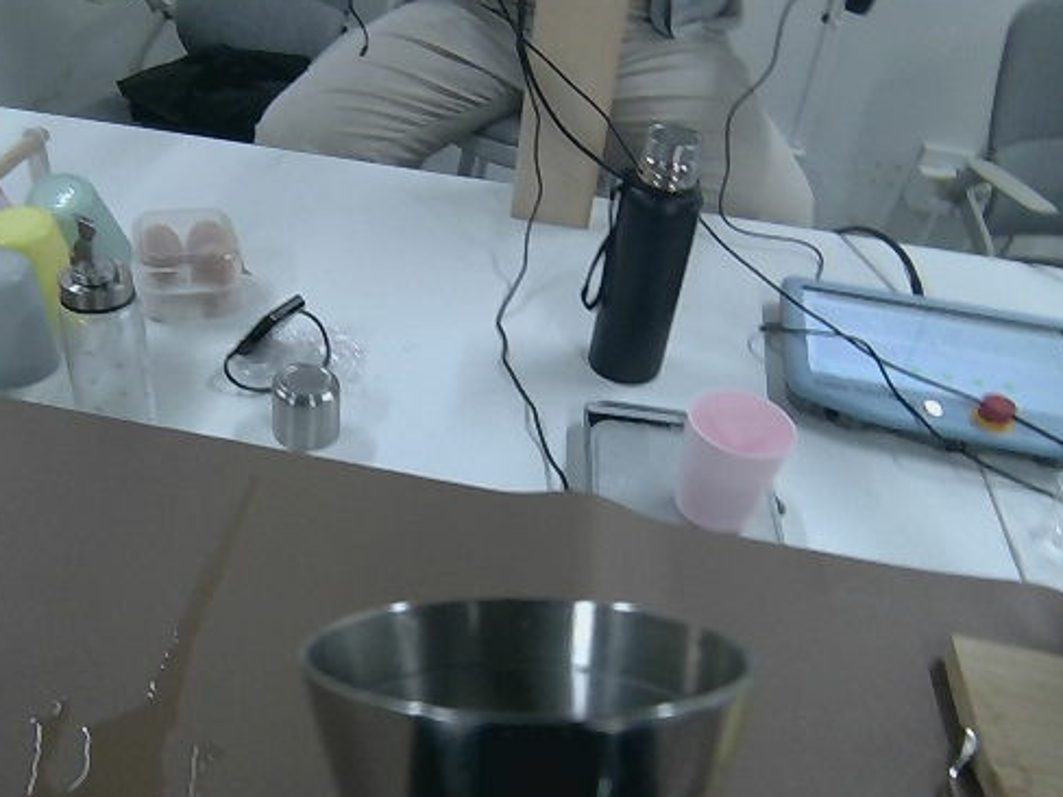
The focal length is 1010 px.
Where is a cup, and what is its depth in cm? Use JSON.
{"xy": [739, 438], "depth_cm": 70.2}
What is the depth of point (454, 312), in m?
1.022
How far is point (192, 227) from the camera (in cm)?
98.7
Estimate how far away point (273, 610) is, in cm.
56.8
